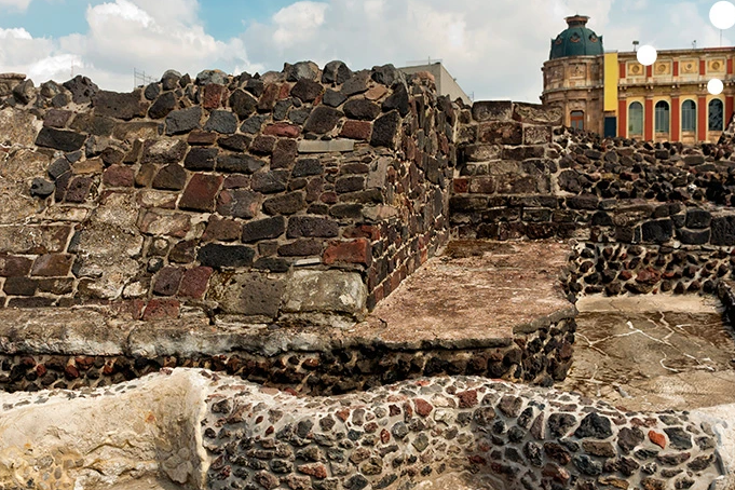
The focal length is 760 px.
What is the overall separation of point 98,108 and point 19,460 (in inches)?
128

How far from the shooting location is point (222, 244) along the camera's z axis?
508cm

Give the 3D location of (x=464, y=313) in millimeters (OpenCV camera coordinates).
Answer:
(619, 442, 4954)

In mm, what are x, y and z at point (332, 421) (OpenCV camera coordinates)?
(-152, 767, 3292)

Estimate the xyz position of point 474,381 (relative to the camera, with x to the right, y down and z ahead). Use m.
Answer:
(0.51, 0.65, 3.69)

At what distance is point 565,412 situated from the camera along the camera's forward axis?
10.9 ft

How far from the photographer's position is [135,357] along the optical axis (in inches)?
182

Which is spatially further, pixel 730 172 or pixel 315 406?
pixel 730 172

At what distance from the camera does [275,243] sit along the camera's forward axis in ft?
16.5

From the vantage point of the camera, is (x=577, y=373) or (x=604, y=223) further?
(x=604, y=223)

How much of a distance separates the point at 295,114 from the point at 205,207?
3.12 feet

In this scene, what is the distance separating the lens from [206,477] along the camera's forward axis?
3.38m

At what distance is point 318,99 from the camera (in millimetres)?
5595

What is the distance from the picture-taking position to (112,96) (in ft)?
19.1

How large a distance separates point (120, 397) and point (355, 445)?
118 centimetres

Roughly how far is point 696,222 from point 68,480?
22.6 feet

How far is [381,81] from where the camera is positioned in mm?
5672

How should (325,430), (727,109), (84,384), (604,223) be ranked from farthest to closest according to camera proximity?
(727,109) → (604,223) → (84,384) → (325,430)

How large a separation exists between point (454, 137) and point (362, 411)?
556 centimetres

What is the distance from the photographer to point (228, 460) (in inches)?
132

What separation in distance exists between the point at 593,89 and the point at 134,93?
39.6 m

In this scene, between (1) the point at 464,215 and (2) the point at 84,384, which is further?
(1) the point at 464,215

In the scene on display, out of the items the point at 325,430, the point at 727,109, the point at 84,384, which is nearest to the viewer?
the point at 325,430
